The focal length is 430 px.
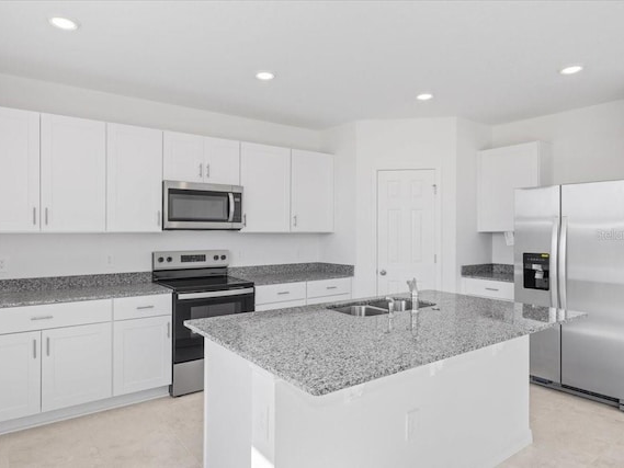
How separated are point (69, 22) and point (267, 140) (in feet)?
8.02

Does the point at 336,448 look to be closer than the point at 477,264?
Yes

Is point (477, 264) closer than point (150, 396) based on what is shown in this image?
No

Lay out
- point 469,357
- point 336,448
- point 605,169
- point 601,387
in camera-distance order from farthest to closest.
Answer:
1. point 605,169
2. point 601,387
3. point 469,357
4. point 336,448

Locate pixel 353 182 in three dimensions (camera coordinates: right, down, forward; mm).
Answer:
(442, -552, 4605)

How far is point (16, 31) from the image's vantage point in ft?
8.15

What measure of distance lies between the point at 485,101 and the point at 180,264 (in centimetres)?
316

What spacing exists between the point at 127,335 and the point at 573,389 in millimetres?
3575

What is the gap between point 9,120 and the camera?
2951mm

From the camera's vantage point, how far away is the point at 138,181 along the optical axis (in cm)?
350

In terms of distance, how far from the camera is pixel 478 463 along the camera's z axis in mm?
2341

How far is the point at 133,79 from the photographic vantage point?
3.27 metres

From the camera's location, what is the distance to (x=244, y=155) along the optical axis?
411 cm

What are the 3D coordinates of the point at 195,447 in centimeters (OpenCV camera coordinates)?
(-72, 132, 263)

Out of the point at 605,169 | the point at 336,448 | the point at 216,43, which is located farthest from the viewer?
the point at 605,169

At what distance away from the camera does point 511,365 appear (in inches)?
99.1

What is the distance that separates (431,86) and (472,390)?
92.4 inches

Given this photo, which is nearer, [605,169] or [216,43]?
[216,43]

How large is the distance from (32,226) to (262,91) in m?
2.04

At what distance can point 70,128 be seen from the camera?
10.4 ft

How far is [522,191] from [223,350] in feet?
10.1

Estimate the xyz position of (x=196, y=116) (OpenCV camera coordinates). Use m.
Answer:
(-1.12, -1.14, 4.13)

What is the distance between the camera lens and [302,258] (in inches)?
195
